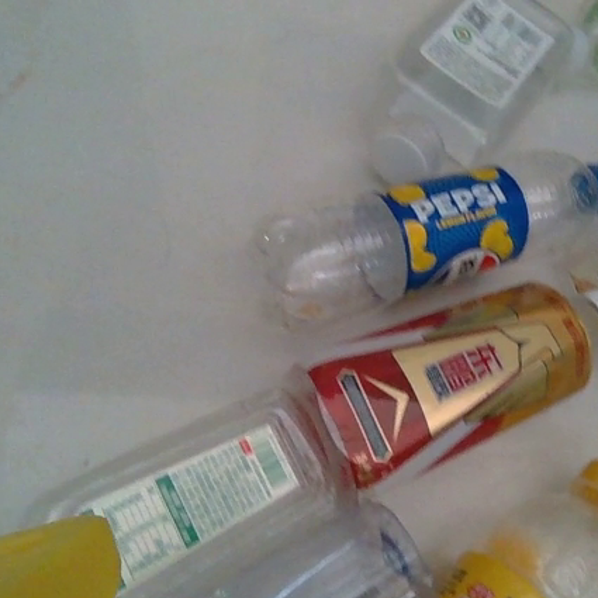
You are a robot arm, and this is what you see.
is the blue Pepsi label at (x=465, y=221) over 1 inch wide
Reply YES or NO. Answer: YES
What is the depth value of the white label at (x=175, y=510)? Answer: 7.7 inches
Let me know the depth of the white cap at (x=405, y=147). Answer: 12.0 inches
